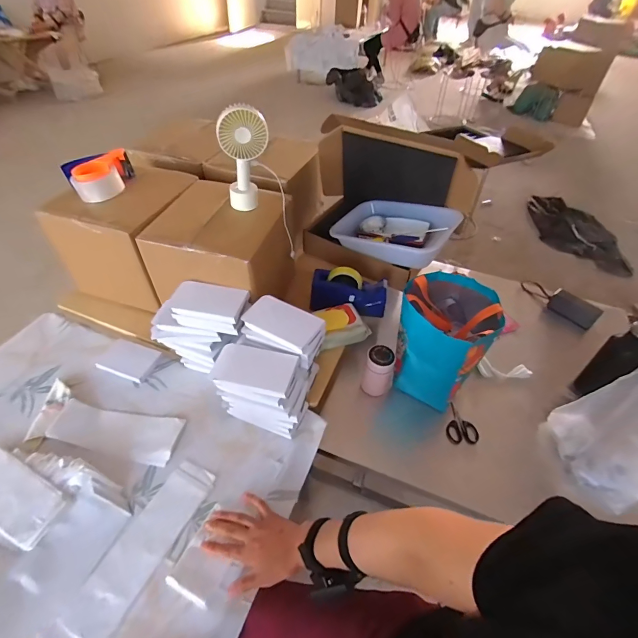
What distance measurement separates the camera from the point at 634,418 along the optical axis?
2.495ft

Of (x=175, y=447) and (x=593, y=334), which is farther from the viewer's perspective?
(x=593, y=334)

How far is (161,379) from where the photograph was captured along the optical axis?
84.0cm

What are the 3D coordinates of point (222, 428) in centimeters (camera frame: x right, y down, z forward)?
(-20.2, 22.9, 75.6)

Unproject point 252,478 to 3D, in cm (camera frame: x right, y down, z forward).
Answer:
(-12.8, 30.4, 69.2)

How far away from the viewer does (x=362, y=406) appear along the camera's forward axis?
1024 mm

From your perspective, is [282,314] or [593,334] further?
[593,334]

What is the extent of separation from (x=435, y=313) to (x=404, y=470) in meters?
0.428

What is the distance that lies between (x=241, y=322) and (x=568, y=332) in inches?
40.00

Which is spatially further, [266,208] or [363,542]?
[266,208]

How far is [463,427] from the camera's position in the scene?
33.17 inches

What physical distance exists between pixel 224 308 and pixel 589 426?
2.789ft

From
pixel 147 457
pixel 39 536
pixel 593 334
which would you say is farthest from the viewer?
pixel 593 334

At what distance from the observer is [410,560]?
39.4 cm

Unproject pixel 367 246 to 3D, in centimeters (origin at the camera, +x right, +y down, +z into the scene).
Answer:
(14.3, -21.3, 106.9)

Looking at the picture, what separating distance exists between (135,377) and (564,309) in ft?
4.076

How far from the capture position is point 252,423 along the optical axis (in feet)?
2.495

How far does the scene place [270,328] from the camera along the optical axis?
0.718 meters

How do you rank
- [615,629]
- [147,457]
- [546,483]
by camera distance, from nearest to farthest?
[615,629] → [147,457] → [546,483]

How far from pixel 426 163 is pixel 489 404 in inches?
27.93

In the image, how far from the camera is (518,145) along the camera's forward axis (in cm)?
204.2

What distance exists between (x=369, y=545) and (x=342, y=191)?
110.3 cm

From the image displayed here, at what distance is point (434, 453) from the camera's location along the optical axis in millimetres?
896
